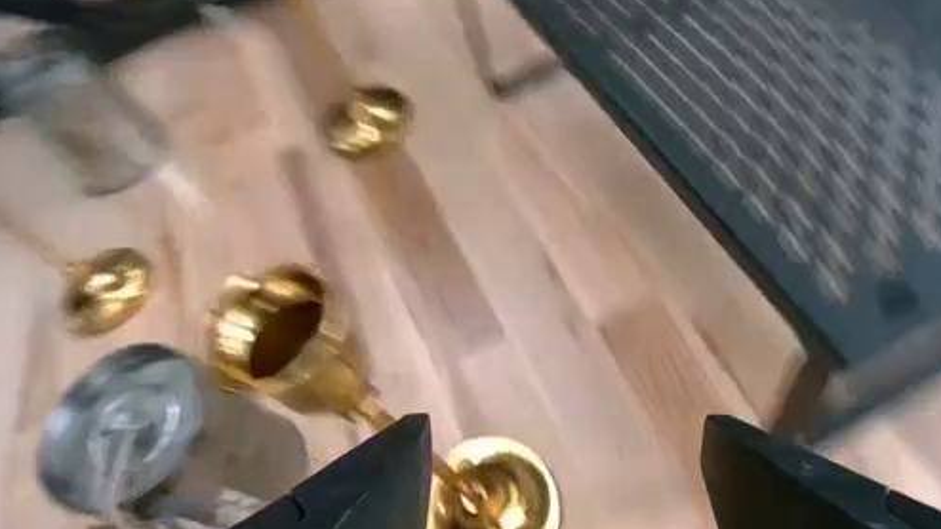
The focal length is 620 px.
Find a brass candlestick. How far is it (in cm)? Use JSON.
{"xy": [109, 280], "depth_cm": 41.0}
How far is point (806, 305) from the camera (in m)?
0.167
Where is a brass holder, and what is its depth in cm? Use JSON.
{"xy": [366, 122], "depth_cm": 43.7}
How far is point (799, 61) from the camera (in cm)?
21.0
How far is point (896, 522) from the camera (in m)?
0.066
